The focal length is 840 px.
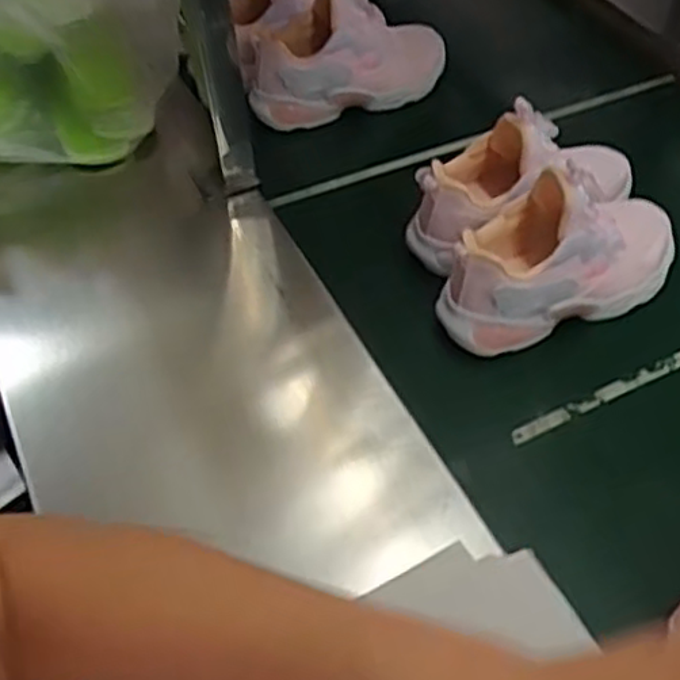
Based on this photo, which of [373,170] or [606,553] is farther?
[373,170]

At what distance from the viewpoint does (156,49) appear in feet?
2.877

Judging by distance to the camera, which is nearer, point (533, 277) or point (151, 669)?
point (151, 669)

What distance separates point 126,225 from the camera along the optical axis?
0.833 meters

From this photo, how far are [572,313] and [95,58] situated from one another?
18.95 inches

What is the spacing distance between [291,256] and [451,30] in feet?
1.537

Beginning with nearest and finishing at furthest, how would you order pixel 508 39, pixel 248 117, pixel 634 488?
pixel 634 488 < pixel 248 117 < pixel 508 39

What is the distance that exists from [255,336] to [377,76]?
1.027 feet

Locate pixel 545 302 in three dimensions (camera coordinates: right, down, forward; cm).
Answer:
(15.4, -2.8, 61.6)

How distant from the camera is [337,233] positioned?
31.08 inches

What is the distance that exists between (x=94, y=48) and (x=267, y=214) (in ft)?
0.703

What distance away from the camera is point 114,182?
78.9 centimetres

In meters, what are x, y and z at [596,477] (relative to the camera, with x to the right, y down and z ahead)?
(0.182, 0.097, 0.587)

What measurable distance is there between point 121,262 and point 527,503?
500mm

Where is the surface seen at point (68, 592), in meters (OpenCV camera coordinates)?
(-0.106, 0.099, 0.349)

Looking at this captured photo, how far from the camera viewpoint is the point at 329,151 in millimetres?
880

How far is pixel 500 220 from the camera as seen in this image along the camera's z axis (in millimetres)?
635

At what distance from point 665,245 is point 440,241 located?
18.6 cm

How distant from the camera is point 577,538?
593 mm

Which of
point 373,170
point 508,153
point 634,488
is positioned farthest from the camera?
point 373,170

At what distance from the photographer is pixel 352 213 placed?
0.792 meters

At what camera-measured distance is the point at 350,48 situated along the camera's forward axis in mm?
795

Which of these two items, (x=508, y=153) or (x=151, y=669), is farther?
(x=508, y=153)
